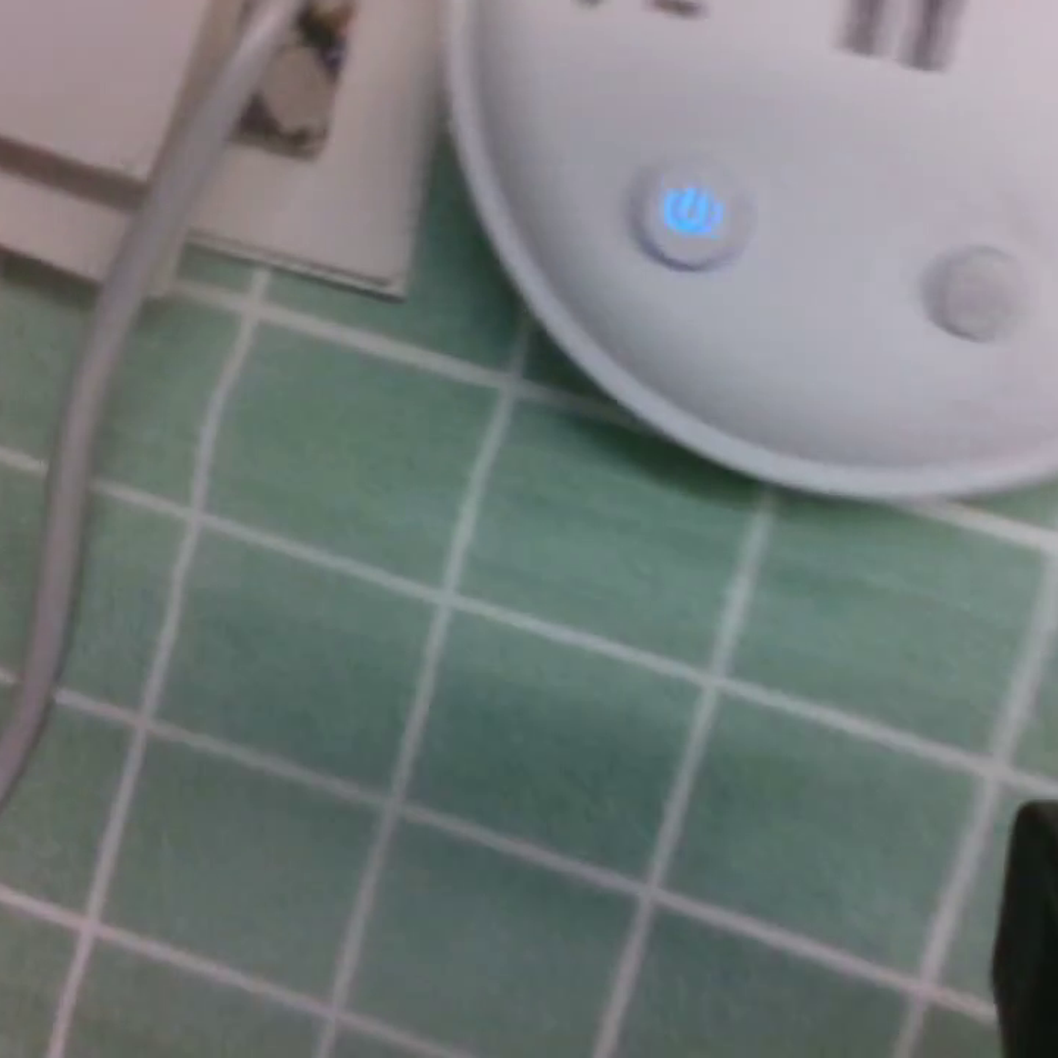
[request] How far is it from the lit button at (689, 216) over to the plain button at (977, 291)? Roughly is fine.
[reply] 4 cm
